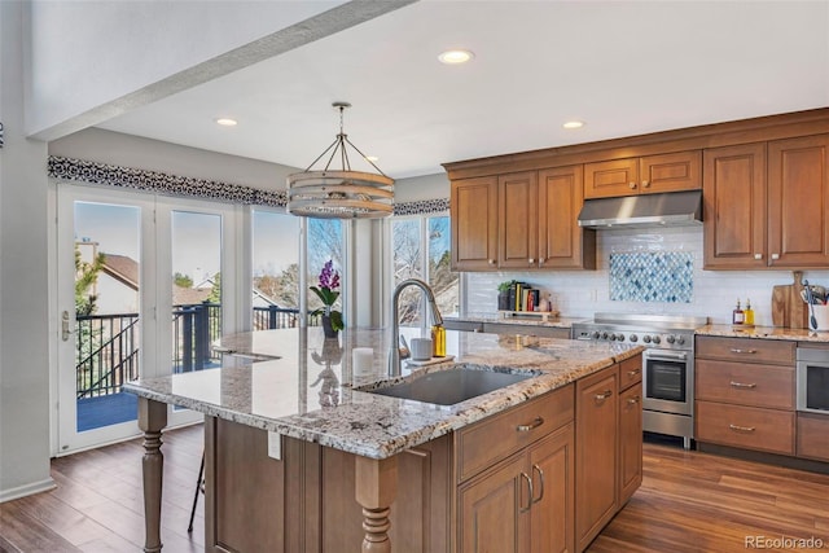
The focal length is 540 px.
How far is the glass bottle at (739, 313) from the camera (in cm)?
424.2
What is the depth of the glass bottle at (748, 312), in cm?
425.0
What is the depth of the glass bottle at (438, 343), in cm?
255.3
